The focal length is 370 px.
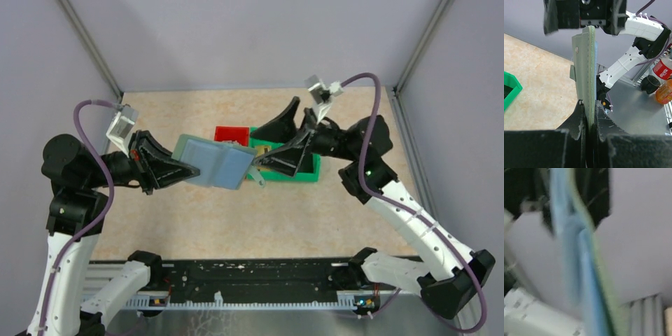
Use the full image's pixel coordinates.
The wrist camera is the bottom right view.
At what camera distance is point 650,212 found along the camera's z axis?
0.795 meters

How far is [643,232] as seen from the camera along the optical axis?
32.40 inches

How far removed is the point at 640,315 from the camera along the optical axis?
34.37 inches

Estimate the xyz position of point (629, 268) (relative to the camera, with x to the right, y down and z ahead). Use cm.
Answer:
(10.1, 3.9, 87.6)

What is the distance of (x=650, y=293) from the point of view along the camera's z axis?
907 mm

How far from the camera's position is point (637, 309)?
89.4cm

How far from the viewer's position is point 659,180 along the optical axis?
0.756 meters

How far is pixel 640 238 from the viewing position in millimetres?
832

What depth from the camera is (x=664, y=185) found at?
761mm

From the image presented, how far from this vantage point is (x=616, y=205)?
0.799 metres

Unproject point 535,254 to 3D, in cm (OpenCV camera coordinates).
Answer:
(-12.1, 0.6, 88.6)

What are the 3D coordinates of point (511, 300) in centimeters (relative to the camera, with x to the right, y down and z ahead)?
(-11.9, 7.6, 58.7)
